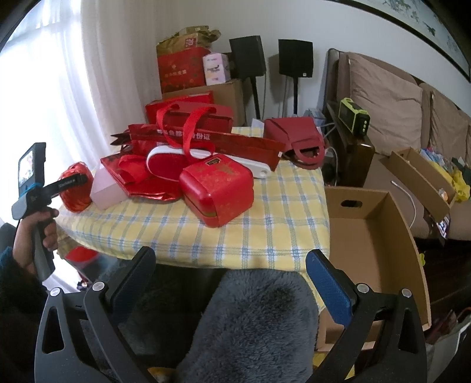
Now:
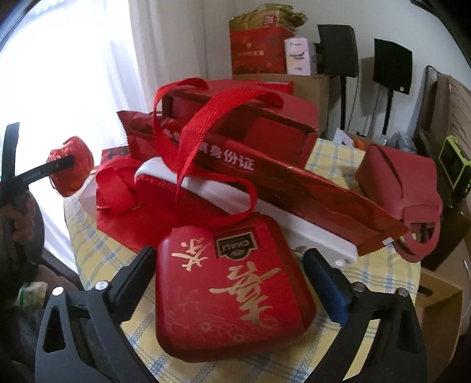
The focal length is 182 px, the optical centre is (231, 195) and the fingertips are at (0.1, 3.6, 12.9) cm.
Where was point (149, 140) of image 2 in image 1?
[149, 139]
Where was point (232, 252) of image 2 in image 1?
[213, 163]
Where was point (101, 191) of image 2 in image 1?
[128, 171]
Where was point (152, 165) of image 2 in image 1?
[158, 150]
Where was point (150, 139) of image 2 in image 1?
[151, 138]
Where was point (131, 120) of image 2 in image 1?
[138, 129]
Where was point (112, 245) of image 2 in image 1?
[131, 212]
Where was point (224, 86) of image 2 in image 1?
[188, 105]
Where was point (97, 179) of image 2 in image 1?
[121, 166]
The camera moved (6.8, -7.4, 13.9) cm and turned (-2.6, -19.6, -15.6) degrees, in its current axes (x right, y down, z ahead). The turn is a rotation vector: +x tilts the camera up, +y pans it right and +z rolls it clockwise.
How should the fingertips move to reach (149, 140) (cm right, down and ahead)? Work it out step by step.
Same point in image 1: (149, 139)
Lens distortion: large, but it mostly cancels out here
Corrected for the turn = (149, 139) rotated by (2.6, 19.6, 15.6) degrees = (232, 124)
Parallax in x = 232 − 149 = 83 px
Pixels from centre = 232 − 231 = 1 px
Depth = (focal length × move right − pixels from centre × move ahead) ÷ parallax = (182 × 6.8 − 1 × 13.9) ÷ 83 = (1237.6 − 13.9) ÷ 83 = 1223.7 ÷ 83 = 14.7 cm
Right of the camera ≈ -7.4 cm
Down from the camera ≈ -5.0 cm
From the fingertips = (right, down, depth) − fingertips = (-7.4, -5.0, 14.7) − (0.1, 3.6, 12.9) = (-7.5, -8.6, 1.8) cm
Would closing now pinch that exact spot? no
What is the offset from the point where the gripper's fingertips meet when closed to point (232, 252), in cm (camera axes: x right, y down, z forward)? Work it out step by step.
Same point in image 1: (213, 163)
Lens distortion: small
Corrected for the turn = (213, 163) rotated by (2.6, 19.6, 15.6) degrees = (287, 158)
Parallax in y = 158 − 252 = -94 px
Pixels from centre = 158 − 195 = -37 px
Depth = (focal length × move down − pixels from centre × move ahead) ÷ parallax = (182 × (-7.4) − (-37) × 13.9) ÷ (-94) = (-1346.8 − (-514.3)) ÷ (-94) = -832.5 ÷ (-94) = 8.9 cm
Right of the camera = (x − centre x) × depth ÷ focal length = (232 − 231) × 8.9 ÷ 182 = 0.0 cm
Down from the camera = (y − centre y) × depth ÷ focal length = (252 − 195) × 8.9 ÷ 182 = 2.8 cm
From the fingertips = (right, down, depth) − fingertips = (0.0, 2.8, 8.9) − (0.1, 3.6, 12.9) = (-0.1, -0.8, -4.0) cm
Would closing now pinch that exact spot? maybe
